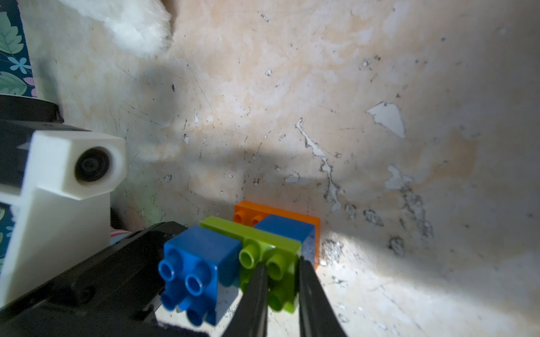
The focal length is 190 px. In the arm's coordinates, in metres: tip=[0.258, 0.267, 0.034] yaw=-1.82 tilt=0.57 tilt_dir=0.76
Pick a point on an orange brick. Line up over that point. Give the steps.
Orange brick: at (250, 212)
Where the gripper would land: (278, 272)
Error right in the image ≈ -0.031 m
Error up in the image ≈ 0.017 m
Image right, in the arm's axes = (cos(yaw), sin(yaw)) = (cos(-1.82), sin(-1.82)) = (-0.247, -0.969)
Image up, in the arm's axes = (-sin(yaw), cos(yaw)) = (0.969, -0.247)
Move = error right × image right + error up × image up = -0.031 × (-0.247, -0.969) + 0.017 × (0.969, -0.247) = (0.024, 0.026) m
Goal = tip + move = (0.258, 0.267) + (0.024, 0.026) = (0.282, 0.293) m
Length of the move = √(0.024² + 0.026²) = 0.035 m
Lined up before moving (within 0.02 m)? 0.035 ≥ 0.02, so no
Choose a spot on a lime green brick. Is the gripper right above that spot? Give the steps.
Lime green brick: at (267, 247)
Where the gripper would land: (278, 272)
Error right in the image ≈ -0.002 m
Error up in the image ≈ 0.017 m
Image right, in the arm's axes = (cos(yaw), sin(yaw)) = (cos(-1.82), sin(-1.82)) = (-0.247, -0.969)
Image up, in the arm's axes = (-sin(yaw), cos(yaw)) = (0.969, -0.247)
Move = error right × image right + error up × image up = -0.002 × (-0.247, -0.969) + 0.017 × (0.969, -0.247) = (0.017, -0.002) m
Goal = tip + move = (0.258, 0.267) + (0.017, -0.002) = (0.275, 0.265) m
Length of the move = √(0.017² + (-0.002)²) = 0.017 m
Lined up (within 0.02 m)? 0.017 < 0.02, so yes
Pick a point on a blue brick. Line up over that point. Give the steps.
Blue brick: at (199, 266)
Where the gripper would land: (278, 272)
Error right in the image ≈ -0.027 m
Error up in the image ≈ 0.010 m
Image right, in the arm's axes = (cos(yaw), sin(yaw)) = (cos(-1.82), sin(-1.82)) = (-0.247, -0.969)
Image up, in the arm's axes = (-sin(yaw), cos(yaw)) = (0.969, -0.247)
Move = error right × image right + error up × image up = -0.027 × (-0.247, -0.969) + 0.010 × (0.969, -0.247) = (0.016, 0.024) m
Goal = tip + move = (0.258, 0.267) + (0.016, 0.024) = (0.274, 0.291) m
Length of the move = √(0.016² + 0.024²) = 0.029 m
Lined up before moving (within 0.02 m)? 0.029 ≥ 0.02, so no
